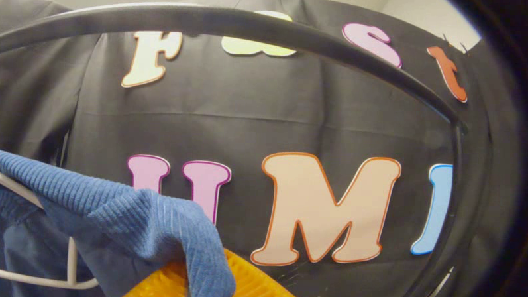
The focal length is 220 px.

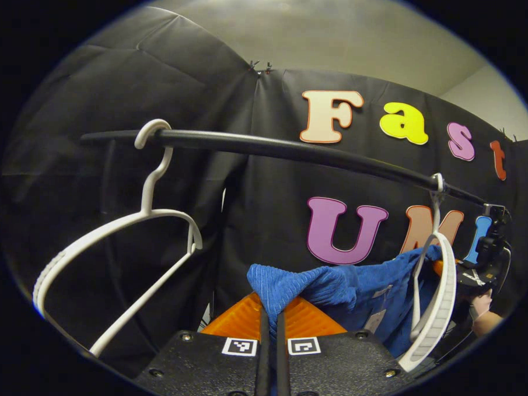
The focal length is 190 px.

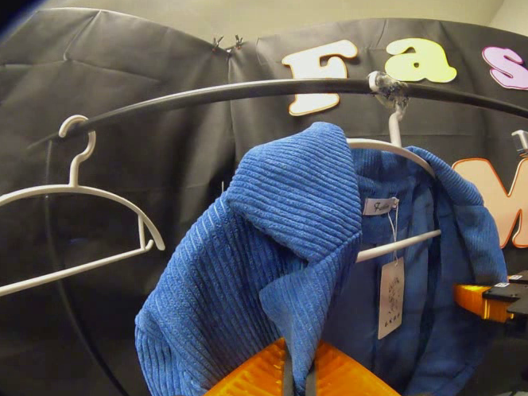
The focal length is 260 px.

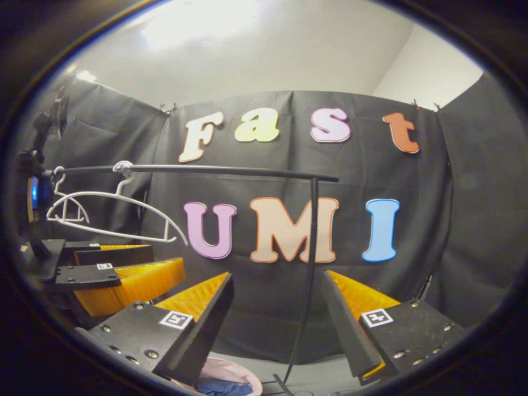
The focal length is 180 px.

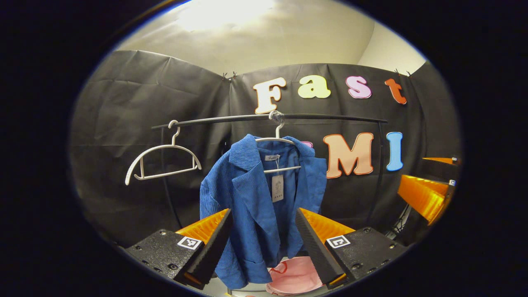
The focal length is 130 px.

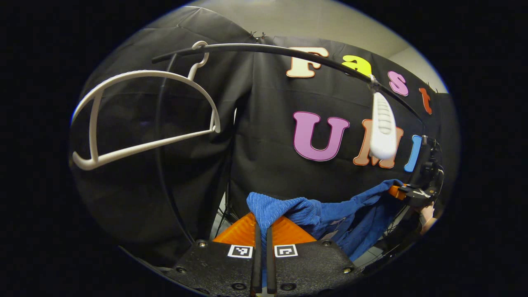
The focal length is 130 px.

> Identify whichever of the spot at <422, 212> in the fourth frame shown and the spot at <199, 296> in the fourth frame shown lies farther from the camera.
The spot at <422, 212> in the fourth frame shown.
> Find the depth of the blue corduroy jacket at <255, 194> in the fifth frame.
25.0 cm.
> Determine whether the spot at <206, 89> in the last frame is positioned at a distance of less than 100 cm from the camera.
Yes.
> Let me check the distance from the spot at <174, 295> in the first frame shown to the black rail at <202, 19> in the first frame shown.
14.9 cm.
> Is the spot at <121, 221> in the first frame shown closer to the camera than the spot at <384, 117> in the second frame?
Yes.
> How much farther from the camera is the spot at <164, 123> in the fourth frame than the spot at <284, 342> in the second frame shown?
102.3 cm.
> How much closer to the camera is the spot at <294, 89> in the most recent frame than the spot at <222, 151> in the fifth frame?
29.2 cm.
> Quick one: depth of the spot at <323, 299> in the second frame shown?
12.6 cm.
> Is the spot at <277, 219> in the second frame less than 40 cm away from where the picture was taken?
No.
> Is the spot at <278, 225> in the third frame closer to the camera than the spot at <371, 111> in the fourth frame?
Yes.
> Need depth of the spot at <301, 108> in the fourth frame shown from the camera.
81.9 cm.
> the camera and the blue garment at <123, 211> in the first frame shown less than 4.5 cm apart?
No.
